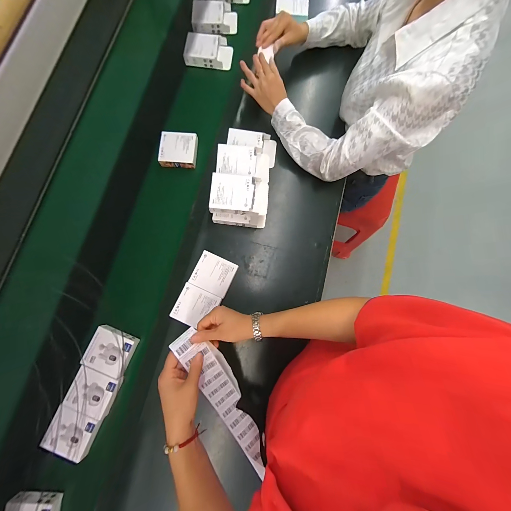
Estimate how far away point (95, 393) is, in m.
0.491
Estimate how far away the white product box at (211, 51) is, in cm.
69.0
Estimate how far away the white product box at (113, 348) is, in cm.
52.8
